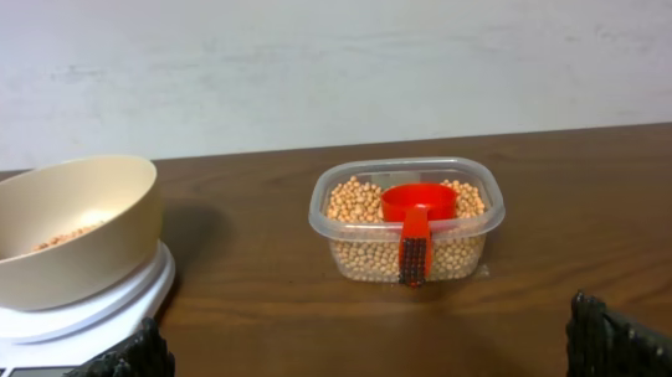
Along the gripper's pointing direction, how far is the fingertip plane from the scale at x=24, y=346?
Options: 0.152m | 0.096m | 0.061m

0.152m

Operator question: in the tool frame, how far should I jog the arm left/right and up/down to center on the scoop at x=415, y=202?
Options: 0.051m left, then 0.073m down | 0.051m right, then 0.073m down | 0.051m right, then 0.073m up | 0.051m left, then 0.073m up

0.051m right, then 0.073m down

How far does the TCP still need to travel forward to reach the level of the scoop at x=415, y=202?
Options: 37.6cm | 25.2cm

25.2cm

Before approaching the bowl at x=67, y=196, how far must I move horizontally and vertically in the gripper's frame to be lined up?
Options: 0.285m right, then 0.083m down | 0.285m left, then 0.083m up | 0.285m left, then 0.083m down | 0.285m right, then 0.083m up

0.285m left, then 0.083m down

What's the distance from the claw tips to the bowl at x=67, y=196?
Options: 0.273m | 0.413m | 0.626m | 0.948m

0.413m

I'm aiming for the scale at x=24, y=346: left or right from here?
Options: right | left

left

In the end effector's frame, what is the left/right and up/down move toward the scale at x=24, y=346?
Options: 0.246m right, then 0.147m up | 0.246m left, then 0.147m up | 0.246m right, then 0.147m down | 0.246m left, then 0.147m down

0.246m left, then 0.147m down

